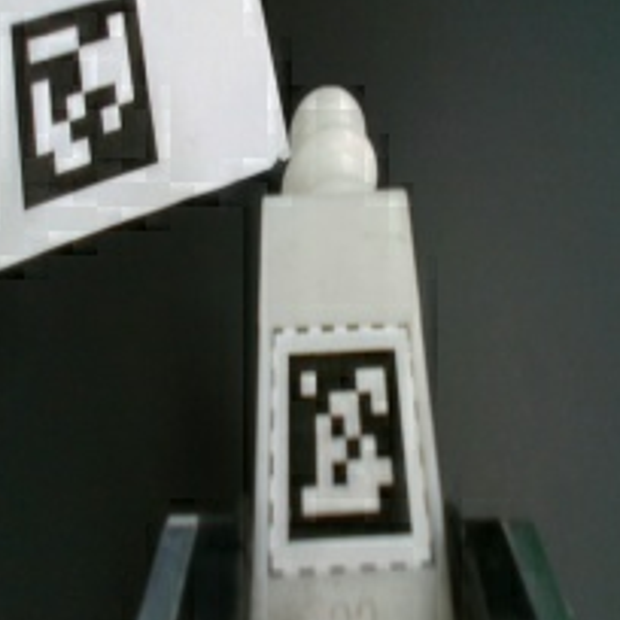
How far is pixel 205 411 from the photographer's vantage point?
0.550 ft

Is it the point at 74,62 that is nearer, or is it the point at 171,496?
the point at 171,496

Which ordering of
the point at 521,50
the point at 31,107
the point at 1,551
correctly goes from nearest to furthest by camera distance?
the point at 1,551 < the point at 31,107 < the point at 521,50

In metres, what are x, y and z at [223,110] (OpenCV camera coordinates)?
(-0.035, -0.045, 0.193)

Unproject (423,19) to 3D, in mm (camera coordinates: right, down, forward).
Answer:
(51, -74, 215)

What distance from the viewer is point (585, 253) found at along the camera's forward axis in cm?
19.9

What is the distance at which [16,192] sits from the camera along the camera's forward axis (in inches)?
6.89

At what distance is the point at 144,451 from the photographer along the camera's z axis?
16.3 cm

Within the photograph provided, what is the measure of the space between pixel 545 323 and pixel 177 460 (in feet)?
0.469

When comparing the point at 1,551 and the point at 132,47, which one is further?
the point at 132,47

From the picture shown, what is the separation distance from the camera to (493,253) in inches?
7.62

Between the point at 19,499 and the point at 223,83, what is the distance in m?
0.110

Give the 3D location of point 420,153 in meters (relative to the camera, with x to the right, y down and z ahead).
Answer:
(0.046, -0.037, 0.200)

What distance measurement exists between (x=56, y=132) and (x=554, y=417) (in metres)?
0.198

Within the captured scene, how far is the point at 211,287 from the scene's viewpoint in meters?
0.177

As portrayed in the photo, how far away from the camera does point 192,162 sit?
0.611 ft

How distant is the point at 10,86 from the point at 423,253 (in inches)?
6.39

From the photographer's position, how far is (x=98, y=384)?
0.165m

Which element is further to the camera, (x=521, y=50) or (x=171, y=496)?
(x=521, y=50)

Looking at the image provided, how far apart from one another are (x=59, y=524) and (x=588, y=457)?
7.35 inches

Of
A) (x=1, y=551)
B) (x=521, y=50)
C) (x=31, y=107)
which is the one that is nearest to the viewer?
(x=1, y=551)

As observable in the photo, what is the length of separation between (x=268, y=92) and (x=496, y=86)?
0.333 feet

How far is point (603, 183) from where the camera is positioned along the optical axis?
0.680ft
